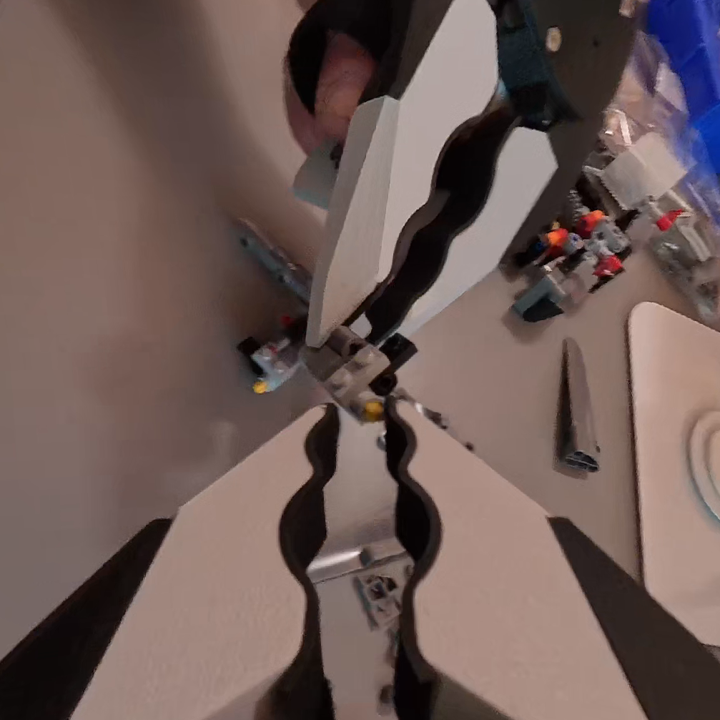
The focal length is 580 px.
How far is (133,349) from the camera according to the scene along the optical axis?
24.9 cm

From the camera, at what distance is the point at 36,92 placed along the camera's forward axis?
0.940 ft

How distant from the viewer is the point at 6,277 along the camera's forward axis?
241 millimetres

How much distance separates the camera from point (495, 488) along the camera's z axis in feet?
0.326

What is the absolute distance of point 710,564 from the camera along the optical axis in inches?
12.98

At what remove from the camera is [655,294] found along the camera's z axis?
42.6cm

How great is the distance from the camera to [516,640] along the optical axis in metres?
0.068

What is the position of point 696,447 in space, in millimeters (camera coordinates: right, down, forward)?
(214, 60, 361)

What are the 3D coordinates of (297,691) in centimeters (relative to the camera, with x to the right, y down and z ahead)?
(-0.8, 4.1, 6.4)

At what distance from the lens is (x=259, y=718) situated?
61 mm

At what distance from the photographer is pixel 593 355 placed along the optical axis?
37.1cm

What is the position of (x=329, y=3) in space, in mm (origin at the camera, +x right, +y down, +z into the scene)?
(-9, -97, 185)
